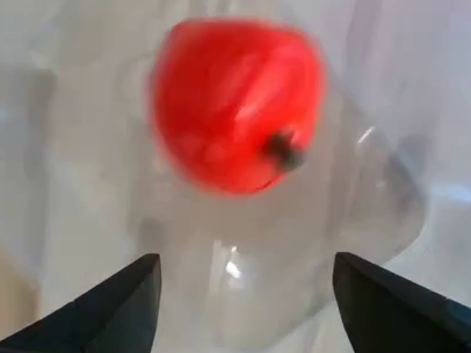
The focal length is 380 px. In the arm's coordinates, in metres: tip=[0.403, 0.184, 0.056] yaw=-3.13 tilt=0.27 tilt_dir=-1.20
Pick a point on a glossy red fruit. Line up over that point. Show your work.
Glossy red fruit: at (238, 77)
Spot straight below the gripper: (252, 233)
Gap right in the picture ≈ -0.004 m
Gap up in the picture ≈ 0.054 m
Picture right, in the arm's axes = (cos(yaw), sin(yaw)) = (cos(-3.13), sin(-3.13)) = (-1.000, -0.012)
Picture up, in the arm's axes = (-sin(yaw), cos(yaw)) = (0.012, -1.000)
Move = gap right · picture right + gap up · picture up = -0.004 · (-1.000, -0.012) + 0.054 · (0.012, -1.000) = (0.005, -0.054) m
New position = tip + move = (0.403, 0.184) + (0.005, -0.054) = (0.408, 0.130) m
Distance to move = √(0.005² + (-0.054)²) = 0.054 m
Lined up to begin with (within 0.02 m)? 0.054 ≥ 0.02, so no
